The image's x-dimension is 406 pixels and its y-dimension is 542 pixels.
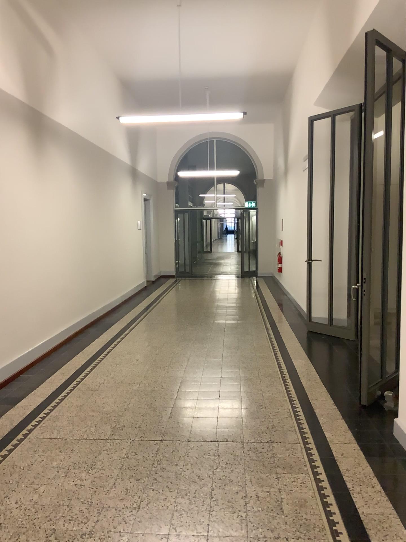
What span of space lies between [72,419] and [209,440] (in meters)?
1.16

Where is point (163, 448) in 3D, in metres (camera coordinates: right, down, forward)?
(-0.27, 1.28, 3.12)

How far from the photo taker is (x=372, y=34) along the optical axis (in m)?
3.97

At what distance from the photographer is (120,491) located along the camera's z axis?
2.63 meters

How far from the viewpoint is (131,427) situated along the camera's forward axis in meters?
3.45

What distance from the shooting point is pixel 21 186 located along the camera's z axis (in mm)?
4887

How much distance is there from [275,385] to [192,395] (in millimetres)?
822

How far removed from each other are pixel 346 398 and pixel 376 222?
1565 mm

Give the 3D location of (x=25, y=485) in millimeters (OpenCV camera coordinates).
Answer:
(-1065, 1322, 2707)

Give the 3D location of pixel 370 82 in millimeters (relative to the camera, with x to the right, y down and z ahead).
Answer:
(1499, -1627, 4012)

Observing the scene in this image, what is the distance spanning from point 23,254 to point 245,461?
10.9ft

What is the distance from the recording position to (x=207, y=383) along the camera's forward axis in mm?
4395

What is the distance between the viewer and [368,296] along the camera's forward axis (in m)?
3.81

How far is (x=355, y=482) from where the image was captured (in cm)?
269

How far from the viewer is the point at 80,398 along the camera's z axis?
159 inches

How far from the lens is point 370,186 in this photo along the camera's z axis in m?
3.78

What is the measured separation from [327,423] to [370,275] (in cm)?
126

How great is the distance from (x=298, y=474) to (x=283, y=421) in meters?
0.76
